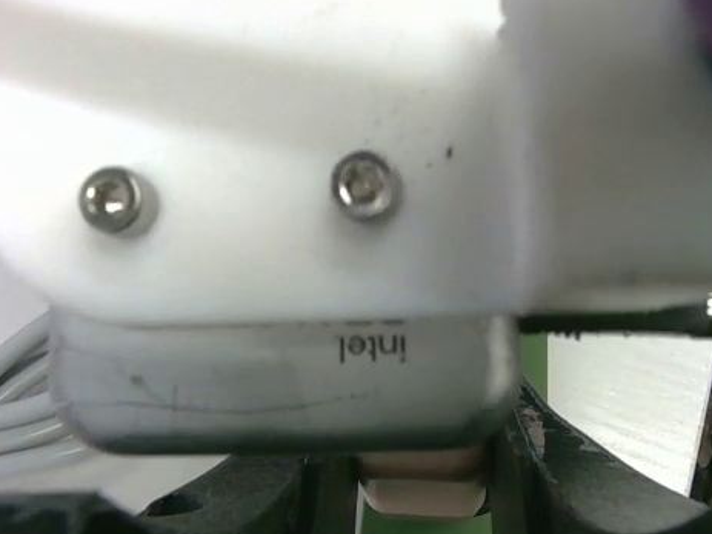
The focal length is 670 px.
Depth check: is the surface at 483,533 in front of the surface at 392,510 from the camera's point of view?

Nope.

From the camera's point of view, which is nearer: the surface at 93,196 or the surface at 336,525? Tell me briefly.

The surface at 93,196.

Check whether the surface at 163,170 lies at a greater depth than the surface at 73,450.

Nope.

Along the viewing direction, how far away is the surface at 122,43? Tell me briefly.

Estimated at 5.3 cm.

